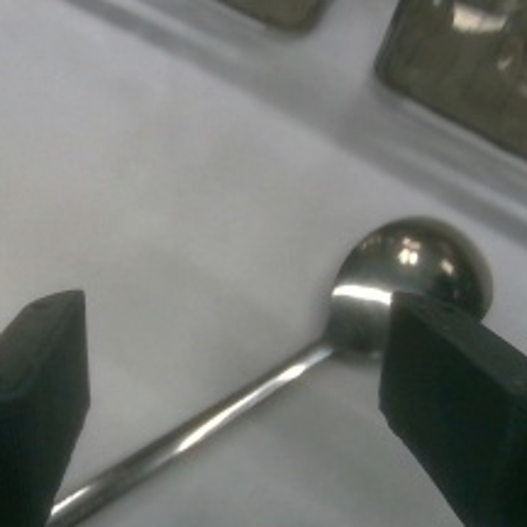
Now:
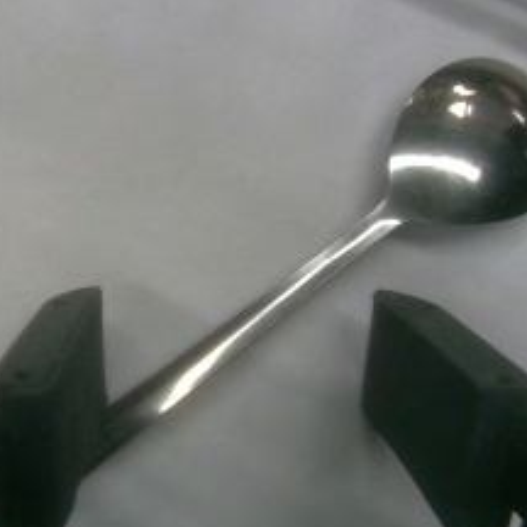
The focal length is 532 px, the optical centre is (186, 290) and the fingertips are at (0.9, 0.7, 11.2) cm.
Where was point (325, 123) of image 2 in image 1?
[290, 258]
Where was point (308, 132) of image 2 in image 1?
[275, 266]
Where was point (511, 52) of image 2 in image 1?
[449, 211]
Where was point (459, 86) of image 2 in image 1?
[401, 237]
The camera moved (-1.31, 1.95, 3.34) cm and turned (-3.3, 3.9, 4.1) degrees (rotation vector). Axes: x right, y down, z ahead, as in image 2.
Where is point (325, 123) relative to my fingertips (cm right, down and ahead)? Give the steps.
Same point in image 1: (290, 258)
Lens distortion: small
Corrected for the turn = (290, 258) rotated by (3.3, -3.9, -4.1) degrees = (250, 222)
Shift in y = 222 − 123 = 99 px
Pixels from centre = 222 − 290 = -68 px
Depth = (focal length × move down − pixels from centre × move ahead) ÷ shift = (532 × 1.95 − (-68) × 3.34) ÷ 99 = (1037.4 − (-227.12)) ÷ 99 = 1264.52 ÷ 99 = 12.8 cm
Right of the camera = (x − centre x) × depth ÷ focal length = (325 − 186) × 12.8 ÷ 532 = 3.3 cm
Down from the camera = (y − centre y) × depth ÷ focal length = (123 − 290) × 12.8 ÷ 532 = -4.0 cm
From the fingertips = (right, down, depth) − fingertips = (3.3, -4.0, 12.8) − (0.9, 0.7, 11.2) = (2.4, -4.7, 1.6) cm
Between the fingers? no
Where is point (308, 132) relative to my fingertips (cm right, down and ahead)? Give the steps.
Same point in image 1: (275, 266)
Lens distortion: small
Corrected for the turn = (275, 266) rotated by (3.3, -3.9, -4.1) degrees = (235, 231)
Shift in y = 231 − 132 = 99 px
Pixels from centre = 231 − 290 = -59 px
Depth = (focal length × move down − pixels from centre × move ahead) ÷ shift = (532 × 1.95 − (-59) × 3.34) ÷ 99 = (1037.4 − (-197.06)) ÷ 99 = 1234.46 ÷ 99 = 12.5 cm
Right of the camera = (x − centre x) × depth ÷ focal length = (308 − 186) × 12.5 ÷ 532 = 2.9 cm
Down from the camera = (y − centre y) × depth ÷ focal length = (132 − 290) × 12.5 ÷ 532 = -3.7 cm
From the fingertips = (right, down, depth) − fingertips = (2.9, -3.7, 12.5) − (0.9, 0.7, 11.2) = (2.0, -4.4, 1.3) cm
Between the fingers? no
